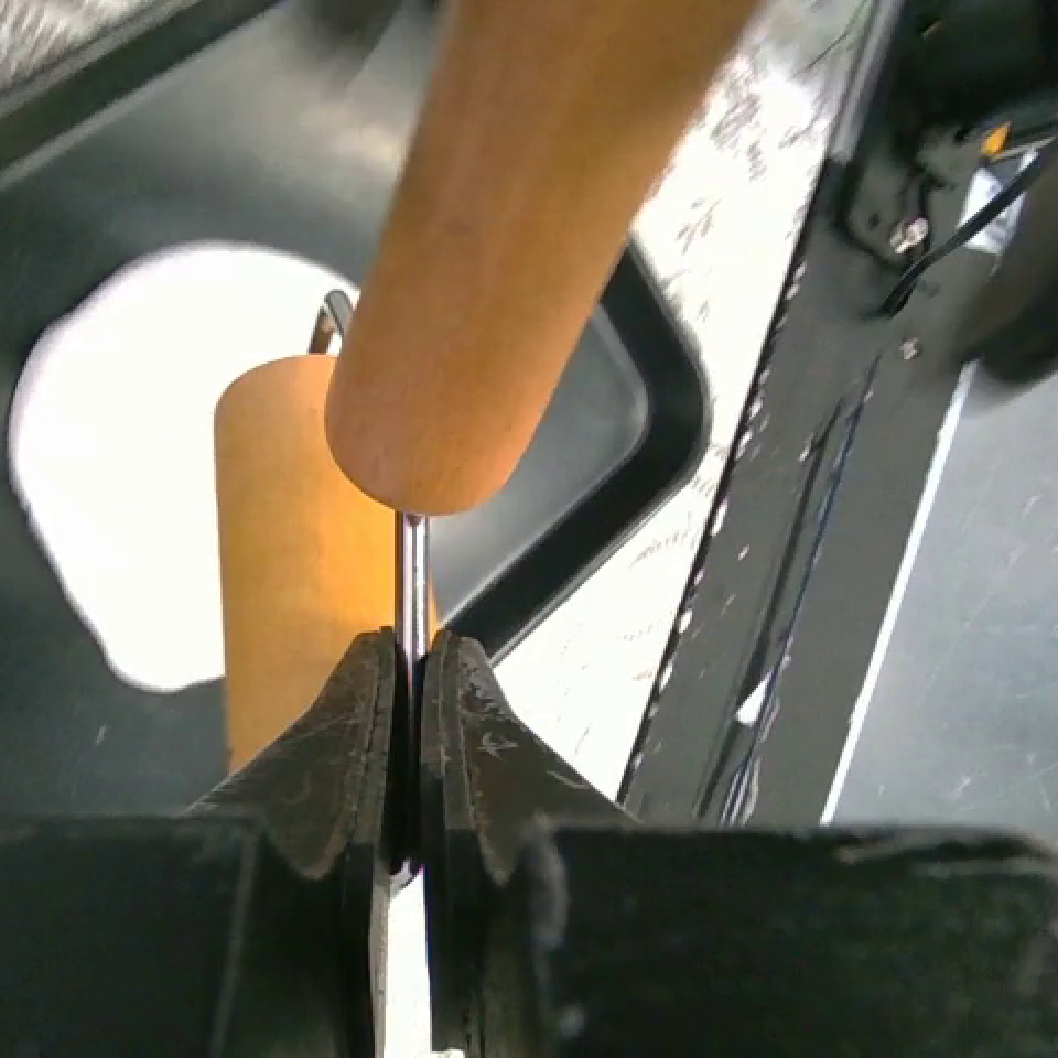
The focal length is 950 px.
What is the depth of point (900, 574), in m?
0.47
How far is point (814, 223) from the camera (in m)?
0.43
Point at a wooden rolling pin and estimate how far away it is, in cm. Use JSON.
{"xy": [571, 78], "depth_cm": 8.1}
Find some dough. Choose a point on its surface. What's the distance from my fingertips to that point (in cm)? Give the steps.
Where the fingertips would meet: pixel (422, 658), depth ≈ 14.9 cm
Dough: pixel (201, 309), depth ≈ 30.1 cm
Forward = object depth - fingertip depth = 30.1 - 14.9 = 15.2 cm
Right of the fingertips ≈ -7.3 cm
Down from the fingertips ≈ -9.2 cm
Total distance = sqrt(forward^2 + right^2 + down^2) = sqrt(15.2^2 + (-7.3)^2 + (-9.2)^2) = 19.2 cm
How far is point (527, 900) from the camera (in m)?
0.03
